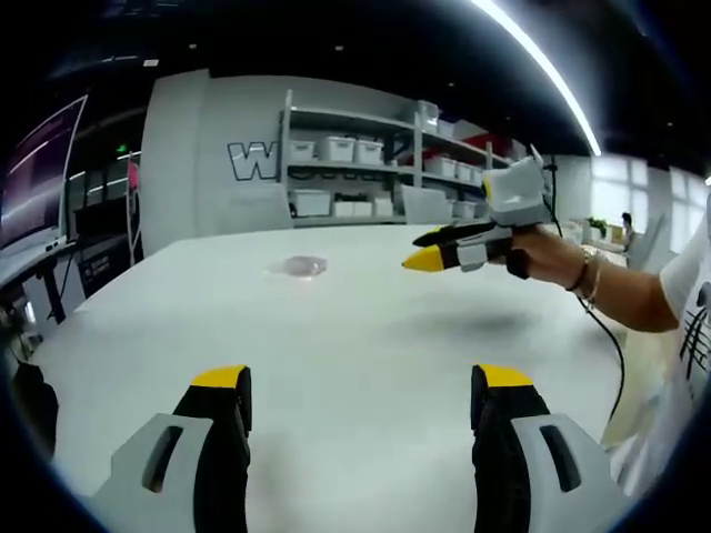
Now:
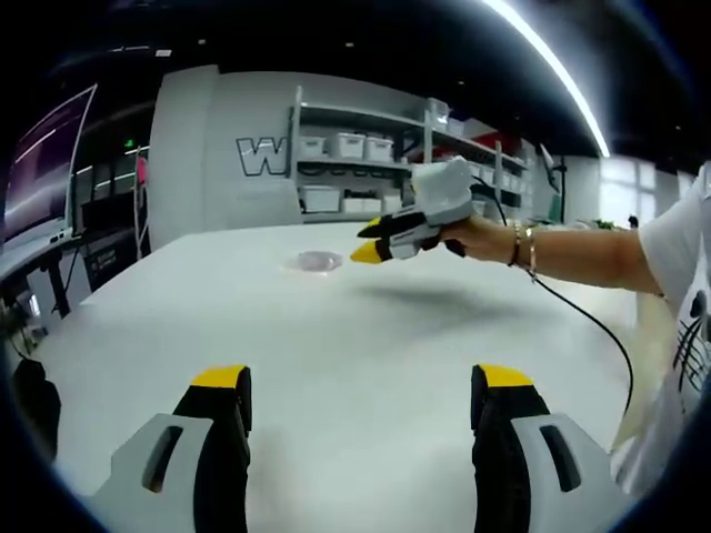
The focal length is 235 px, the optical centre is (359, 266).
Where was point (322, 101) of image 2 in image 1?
[313, 105]
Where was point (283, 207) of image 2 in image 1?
[275, 211]
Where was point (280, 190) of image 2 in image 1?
[271, 194]
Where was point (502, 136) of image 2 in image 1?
[493, 136]
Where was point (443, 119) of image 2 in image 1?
[433, 121]
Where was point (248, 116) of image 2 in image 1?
[239, 120]
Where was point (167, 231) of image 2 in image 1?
[159, 237]
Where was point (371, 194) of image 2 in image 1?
[362, 198]
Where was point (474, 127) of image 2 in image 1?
[464, 128]
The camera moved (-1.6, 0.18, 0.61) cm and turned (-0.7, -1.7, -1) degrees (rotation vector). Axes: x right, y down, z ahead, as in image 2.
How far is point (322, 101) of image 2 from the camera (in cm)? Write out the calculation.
In image 1: (313, 105)
Lens distortion: too large to triangulate
Estimated depth ≈ 249.5 cm
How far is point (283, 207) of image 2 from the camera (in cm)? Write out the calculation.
In image 1: (275, 211)
Lens distortion: small
With the camera's turn undone = (275, 211) rotated by (0.7, 1.7, 1) degrees = (284, 207)
Disparity in x = 284 - 283 = 1 px, too small to triangulate
Estimated depth ≈ 134.8 cm
